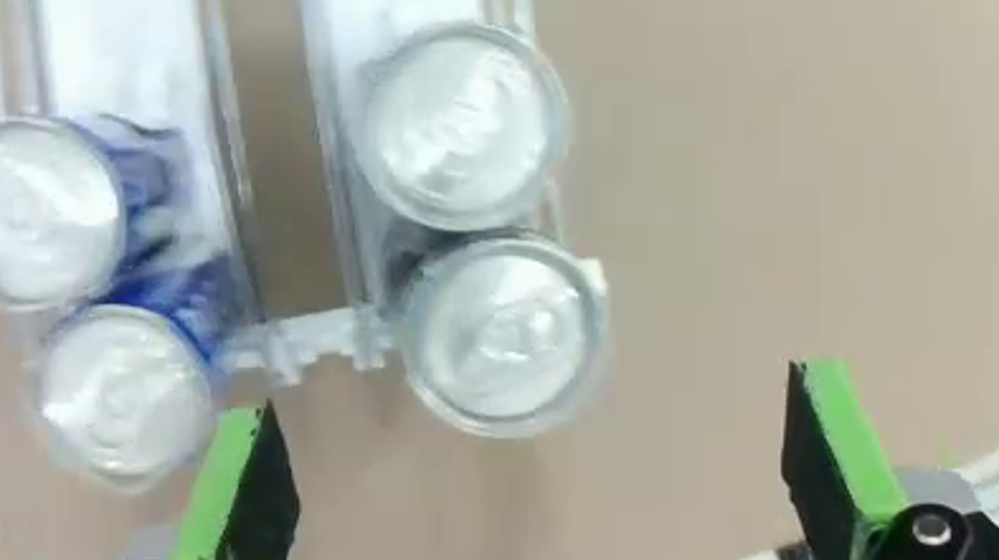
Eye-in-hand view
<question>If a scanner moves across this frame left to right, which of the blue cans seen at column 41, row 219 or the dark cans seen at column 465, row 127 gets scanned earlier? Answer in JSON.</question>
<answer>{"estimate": "the blue cans"}</answer>
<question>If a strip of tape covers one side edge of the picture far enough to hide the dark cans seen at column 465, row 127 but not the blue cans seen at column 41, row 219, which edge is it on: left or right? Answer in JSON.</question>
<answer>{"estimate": "right"}</answer>
